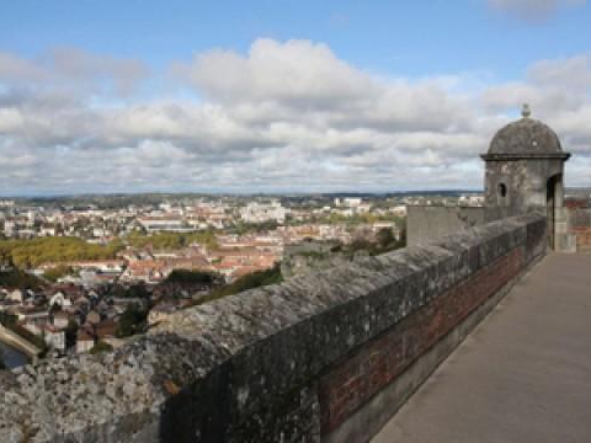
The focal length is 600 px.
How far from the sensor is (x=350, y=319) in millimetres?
3145

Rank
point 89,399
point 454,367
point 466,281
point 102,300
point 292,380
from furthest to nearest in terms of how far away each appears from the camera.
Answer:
point 102,300
point 466,281
point 454,367
point 292,380
point 89,399

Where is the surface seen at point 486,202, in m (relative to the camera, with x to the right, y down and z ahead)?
(4.03, -0.40, 12.86)

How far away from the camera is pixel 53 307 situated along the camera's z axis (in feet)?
103

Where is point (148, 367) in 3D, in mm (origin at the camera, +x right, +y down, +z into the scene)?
(-456, 452, 1846)

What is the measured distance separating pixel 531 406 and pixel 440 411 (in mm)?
631

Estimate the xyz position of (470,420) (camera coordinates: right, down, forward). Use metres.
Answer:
(1.07, 1.22, 3.73)

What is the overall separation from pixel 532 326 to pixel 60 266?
57.0 meters

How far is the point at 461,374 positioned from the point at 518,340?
1.29m

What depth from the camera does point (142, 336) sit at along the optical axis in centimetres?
200

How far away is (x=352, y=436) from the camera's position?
10.6 ft

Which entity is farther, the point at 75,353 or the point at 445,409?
the point at 445,409

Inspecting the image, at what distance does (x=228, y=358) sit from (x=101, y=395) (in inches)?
21.6

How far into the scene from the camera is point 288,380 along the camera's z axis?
2.55 m

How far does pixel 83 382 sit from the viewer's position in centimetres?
169

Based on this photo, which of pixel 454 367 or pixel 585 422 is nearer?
pixel 585 422

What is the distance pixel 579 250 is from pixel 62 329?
2009 cm

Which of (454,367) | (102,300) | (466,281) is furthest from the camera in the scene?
(102,300)

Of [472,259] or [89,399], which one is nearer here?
[89,399]

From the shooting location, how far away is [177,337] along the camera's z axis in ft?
6.82

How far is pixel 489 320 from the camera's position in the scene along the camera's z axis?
6330 millimetres

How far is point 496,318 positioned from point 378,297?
340 cm

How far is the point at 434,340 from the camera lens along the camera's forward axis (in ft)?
15.3
